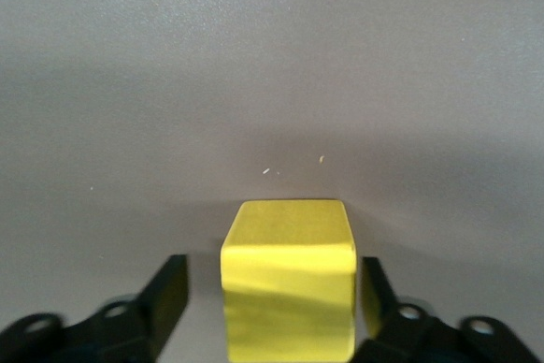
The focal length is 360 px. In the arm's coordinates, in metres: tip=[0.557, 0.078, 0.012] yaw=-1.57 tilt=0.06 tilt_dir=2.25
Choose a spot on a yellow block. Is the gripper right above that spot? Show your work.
Yellow block: pixel (289, 273)
Spot straight below the gripper: (277, 271)
Error right in the image ≈ 0.008 m
Error up in the image ≈ 0.020 m
Image right, in the arm's axes = (cos(yaw), sin(yaw)) = (cos(-1.57), sin(-1.57)) = (0.001, -1.000)
Image up, in the arm's axes = (-sin(yaw), cos(yaw)) = (1.000, 0.001)
Move = error right * image right + error up * image up = 0.008 * (0.001, -1.000) + 0.020 * (1.000, 0.001) = (0.020, -0.008) m
Goal = tip + move = (0.557, 0.078) + (0.020, -0.008) = (0.577, 0.070) m
Distance to move = sqrt(0.020^2 + (-0.008)^2) = 0.022 m
Lined up (within 0.02 m)? 0.022 >= 0.02, so no
